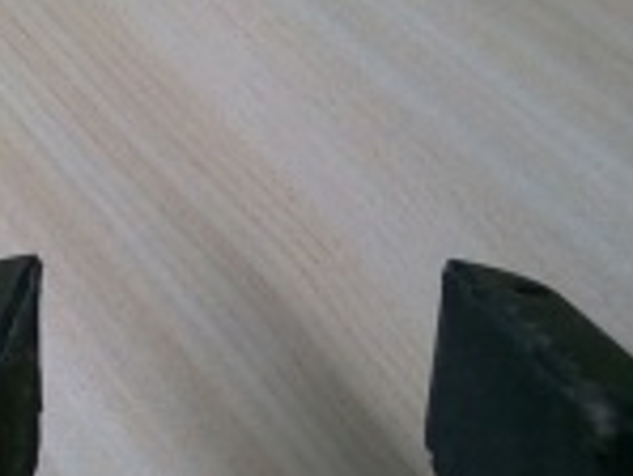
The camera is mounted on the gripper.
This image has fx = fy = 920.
The surface at [367, 418] is how far from the camera? No need to be exact.
14 centimetres
Taking depth into account, what's the distance between the surface at [367, 418] and the surface at [48, 329]? No need to be exact.
5 centimetres
Report the depth value at the surface at [626, 359]. No need to be exact.
8 centimetres
Find the distance between the surface at [465, 44] and the camera. No need to be exact.
16 centimetres
Find the depth of the surface at [61, 231]. No need to be exact.
15 centimetres
What is the depth value of the surface at [346, 125]? No need to be exact.
16 centimetres
